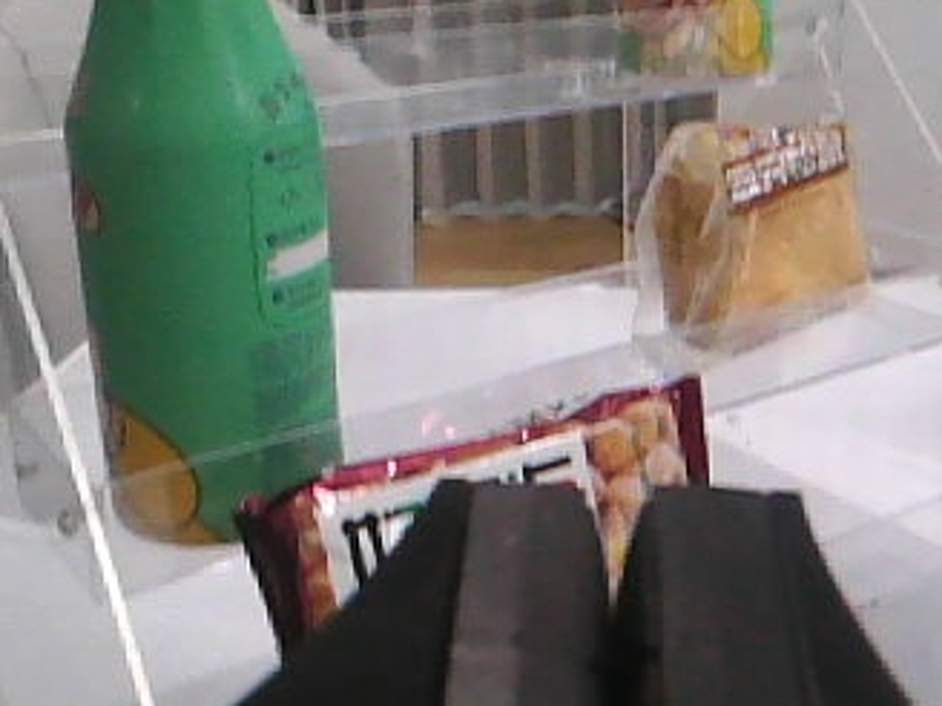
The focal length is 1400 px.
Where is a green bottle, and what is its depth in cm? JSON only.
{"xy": [193, 116], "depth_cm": 35.9}
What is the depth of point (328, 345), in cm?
40.1
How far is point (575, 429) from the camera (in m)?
0.40
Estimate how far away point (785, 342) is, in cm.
50.2
